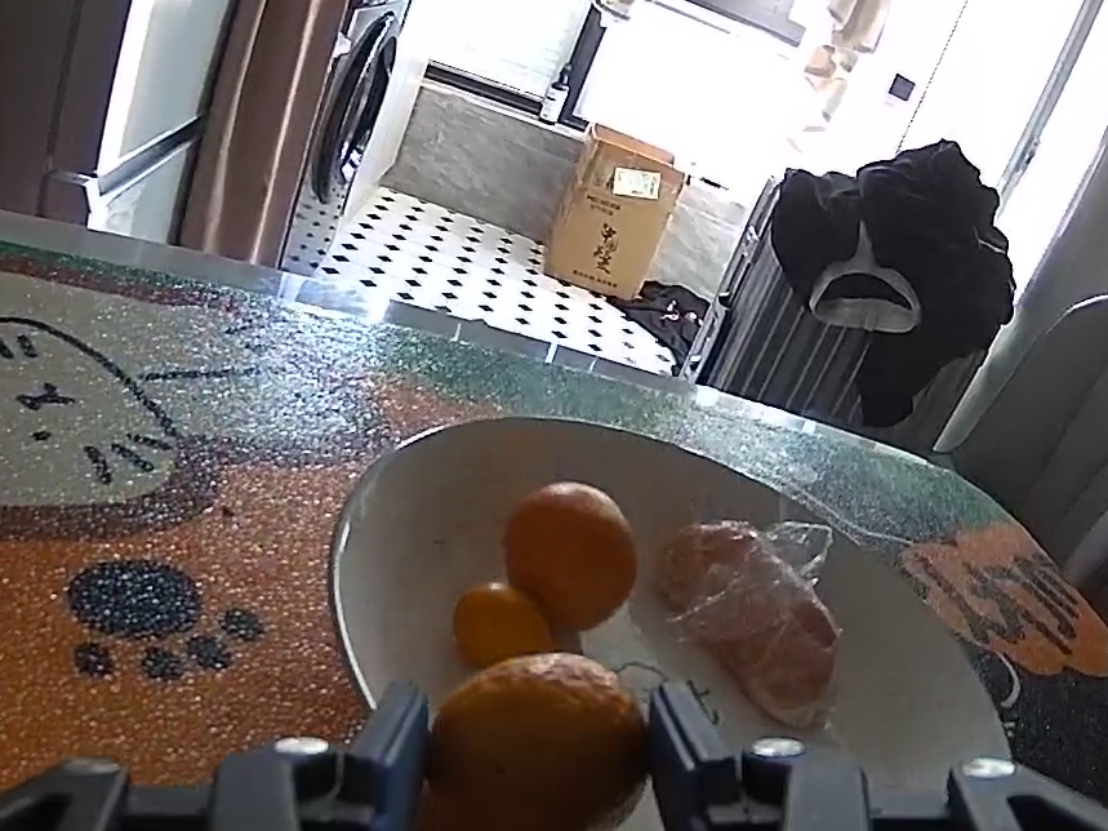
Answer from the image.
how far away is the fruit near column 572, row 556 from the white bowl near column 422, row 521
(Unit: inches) It comes to 1.7 inches.
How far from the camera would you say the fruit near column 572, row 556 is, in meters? 0.260 meters from the camera.
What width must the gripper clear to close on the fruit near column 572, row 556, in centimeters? About 4.0 centimeters across.
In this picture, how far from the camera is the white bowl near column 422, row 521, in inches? The depth is 10.5 inches.
